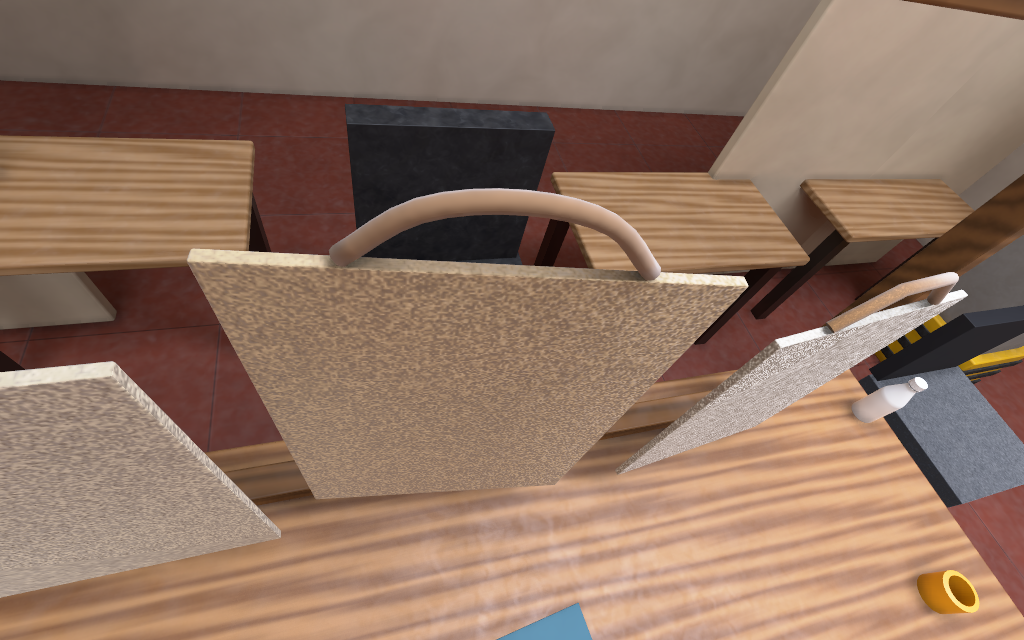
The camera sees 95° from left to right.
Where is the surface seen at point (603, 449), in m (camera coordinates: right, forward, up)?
(0.205, 1.043, -0.290)

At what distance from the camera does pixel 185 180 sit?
135.6 centimetres

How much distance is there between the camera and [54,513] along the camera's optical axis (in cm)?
44.9

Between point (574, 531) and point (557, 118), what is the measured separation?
2.869 metres

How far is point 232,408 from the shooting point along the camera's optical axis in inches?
65.42

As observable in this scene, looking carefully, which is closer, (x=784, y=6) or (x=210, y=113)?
(x=210, y=113)

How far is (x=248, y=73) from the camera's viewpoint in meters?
2.587

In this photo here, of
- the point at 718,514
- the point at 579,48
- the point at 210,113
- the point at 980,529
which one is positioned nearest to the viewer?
the point at 718,514

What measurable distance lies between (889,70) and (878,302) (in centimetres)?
169.1

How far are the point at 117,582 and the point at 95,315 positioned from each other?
1.378 meters

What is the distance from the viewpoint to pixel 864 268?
9.515ft

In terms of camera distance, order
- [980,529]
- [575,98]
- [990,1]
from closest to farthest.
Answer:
[990,1]
[980,529]
[575,98]

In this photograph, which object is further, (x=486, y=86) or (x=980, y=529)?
(x=486, y=86)

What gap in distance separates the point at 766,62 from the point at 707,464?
3458mm

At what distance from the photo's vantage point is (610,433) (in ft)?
3.378

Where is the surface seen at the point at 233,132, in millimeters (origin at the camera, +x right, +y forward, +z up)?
(-1467, 2458, 988)

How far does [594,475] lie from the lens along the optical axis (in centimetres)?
100.5

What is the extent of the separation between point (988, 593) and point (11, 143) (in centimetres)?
270.4

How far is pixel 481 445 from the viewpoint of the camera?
64.7 centimetres

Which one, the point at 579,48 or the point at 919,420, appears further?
the point at 579,48

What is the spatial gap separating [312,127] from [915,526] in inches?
117.88

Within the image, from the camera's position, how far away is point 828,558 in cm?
100.5

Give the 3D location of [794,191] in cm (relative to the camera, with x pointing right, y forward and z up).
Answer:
(128.6, 212.4, 58.5)
